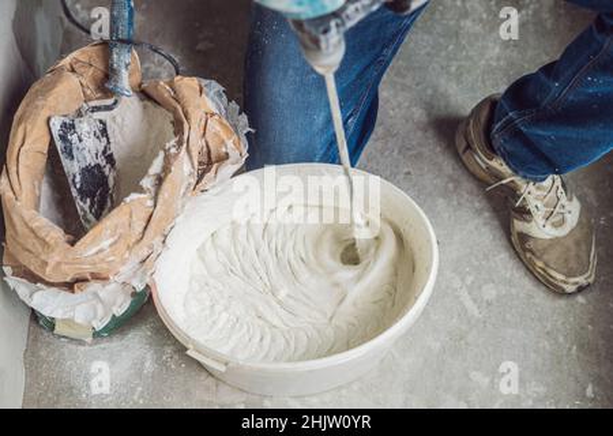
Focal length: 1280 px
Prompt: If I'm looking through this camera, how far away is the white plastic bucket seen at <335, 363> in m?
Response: 1.64 m.

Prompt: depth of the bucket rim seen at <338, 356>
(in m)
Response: 1.63 m.

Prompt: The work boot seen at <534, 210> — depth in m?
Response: 1.92 m.

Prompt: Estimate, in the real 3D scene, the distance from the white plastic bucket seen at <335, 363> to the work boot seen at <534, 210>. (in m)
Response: 0.46 m.

